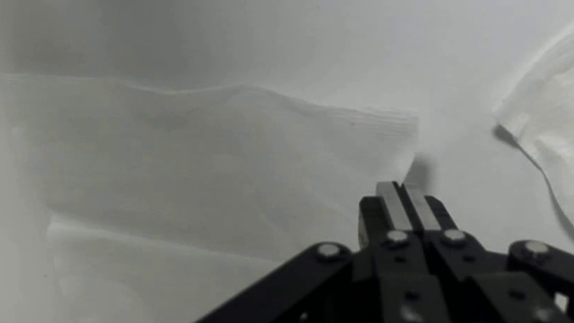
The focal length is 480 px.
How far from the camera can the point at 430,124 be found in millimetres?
169

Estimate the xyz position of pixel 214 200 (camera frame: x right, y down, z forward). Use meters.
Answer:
(-0.033, 0.018, 0.219)

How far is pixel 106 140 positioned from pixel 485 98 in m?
0.168

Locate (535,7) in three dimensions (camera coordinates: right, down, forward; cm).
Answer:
(7.6, -4.7, 14.4)

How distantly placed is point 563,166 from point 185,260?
17.3 centimetres

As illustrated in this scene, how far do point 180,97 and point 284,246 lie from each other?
0.079 m

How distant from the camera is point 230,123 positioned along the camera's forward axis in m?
0.200

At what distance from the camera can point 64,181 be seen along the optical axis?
253mm

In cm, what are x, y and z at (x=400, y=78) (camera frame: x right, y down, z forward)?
(4.0, -2.9, 16.7)

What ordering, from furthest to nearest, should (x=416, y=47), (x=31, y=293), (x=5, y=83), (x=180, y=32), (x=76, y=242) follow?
(x=31, y=293), (x=76, y=242), (x=5, y=83), (x=180, y=32), (x=416, y=47)

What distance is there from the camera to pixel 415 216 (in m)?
0.142

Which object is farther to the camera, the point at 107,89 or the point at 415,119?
the point at 107,89

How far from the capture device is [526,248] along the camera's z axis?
118 mm

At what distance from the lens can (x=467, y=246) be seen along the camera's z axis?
124 millimetres

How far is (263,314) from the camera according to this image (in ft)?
0.318

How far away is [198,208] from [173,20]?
0.279 feet

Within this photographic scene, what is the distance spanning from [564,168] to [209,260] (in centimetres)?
15.9

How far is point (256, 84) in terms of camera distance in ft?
0.621

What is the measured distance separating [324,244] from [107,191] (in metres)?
0.157

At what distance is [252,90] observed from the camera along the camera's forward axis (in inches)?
7.51

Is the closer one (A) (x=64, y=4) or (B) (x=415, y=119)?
(B) (x=415, y=119)

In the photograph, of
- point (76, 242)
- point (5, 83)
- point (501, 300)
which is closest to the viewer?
point (501, 300)
